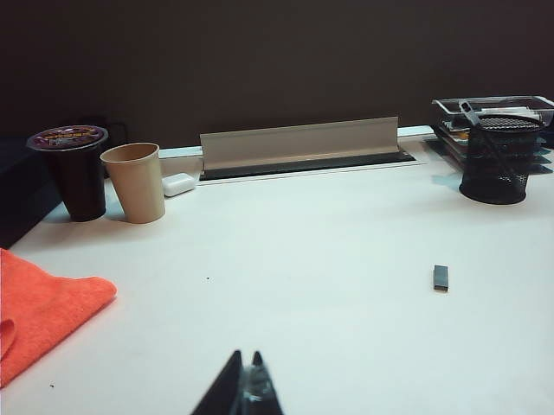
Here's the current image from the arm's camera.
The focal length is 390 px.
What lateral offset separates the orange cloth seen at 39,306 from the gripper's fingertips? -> Left by 227 mm.
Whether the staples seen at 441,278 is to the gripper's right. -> Yep.
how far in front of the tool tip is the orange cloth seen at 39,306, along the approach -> Approximately 218 mm.
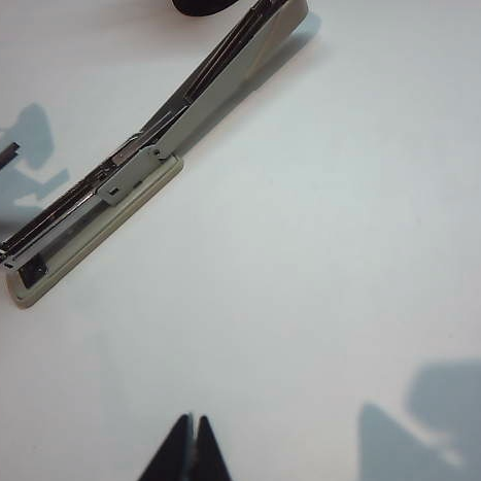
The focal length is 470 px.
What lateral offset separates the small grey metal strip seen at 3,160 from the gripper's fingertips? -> Left by 174 mm.
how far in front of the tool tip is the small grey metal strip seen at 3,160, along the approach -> Approximately 272 mm.
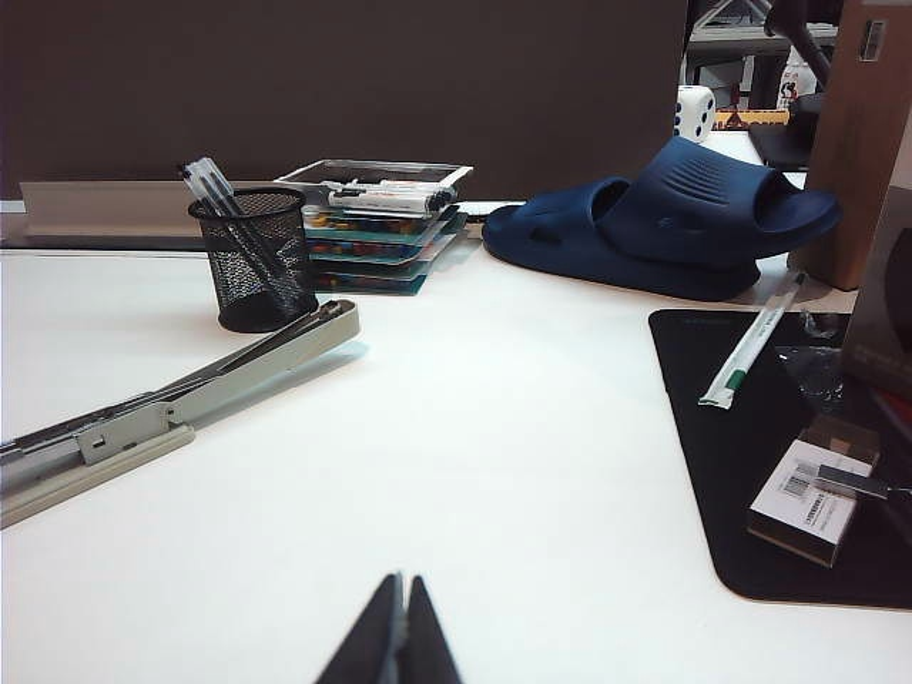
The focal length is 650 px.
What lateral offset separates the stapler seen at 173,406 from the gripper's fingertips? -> Left by 173 mm.
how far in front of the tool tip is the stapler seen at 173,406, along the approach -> Approximately 250 mm.
